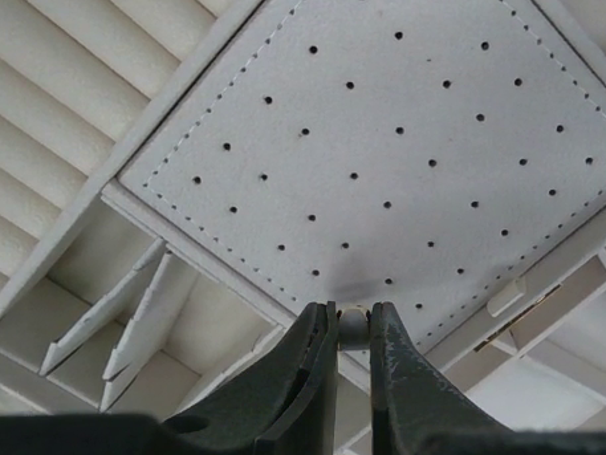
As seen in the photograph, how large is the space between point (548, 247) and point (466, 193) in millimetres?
28

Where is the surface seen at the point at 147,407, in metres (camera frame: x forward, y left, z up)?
(0.194, 0.049, -0.059)

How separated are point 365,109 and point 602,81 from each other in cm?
5.7

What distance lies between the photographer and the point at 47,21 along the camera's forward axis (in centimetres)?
14.5

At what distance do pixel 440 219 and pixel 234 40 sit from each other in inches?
2.67

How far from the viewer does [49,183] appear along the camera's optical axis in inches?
6.30

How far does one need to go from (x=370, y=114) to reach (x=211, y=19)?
44 millimetres

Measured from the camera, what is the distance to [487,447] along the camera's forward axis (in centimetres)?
3.1

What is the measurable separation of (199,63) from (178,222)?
0.139 feet

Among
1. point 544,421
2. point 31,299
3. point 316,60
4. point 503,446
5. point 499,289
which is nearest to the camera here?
point 503,446

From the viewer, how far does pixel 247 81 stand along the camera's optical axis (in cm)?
13.7

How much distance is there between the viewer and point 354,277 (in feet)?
0.517

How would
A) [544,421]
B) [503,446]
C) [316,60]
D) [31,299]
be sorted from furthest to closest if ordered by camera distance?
[544,421] → [31,299] → [316,60] → [503,446]

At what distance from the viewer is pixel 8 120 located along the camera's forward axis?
15.4 cm

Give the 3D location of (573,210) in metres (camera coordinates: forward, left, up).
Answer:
(0.141, -0.071, 0.005)

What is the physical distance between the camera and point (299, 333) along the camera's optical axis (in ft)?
0.374

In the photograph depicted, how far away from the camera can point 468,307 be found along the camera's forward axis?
0.158m

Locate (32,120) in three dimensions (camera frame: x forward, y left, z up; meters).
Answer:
(0.153, 0.067, 0.027)

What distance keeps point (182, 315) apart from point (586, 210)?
137 mm

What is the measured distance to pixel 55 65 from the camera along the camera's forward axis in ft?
0.479

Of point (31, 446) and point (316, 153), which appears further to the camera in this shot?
point (316, 153)

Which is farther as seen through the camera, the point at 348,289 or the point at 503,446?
the point at 348,289

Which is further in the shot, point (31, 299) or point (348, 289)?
point (31, 299)
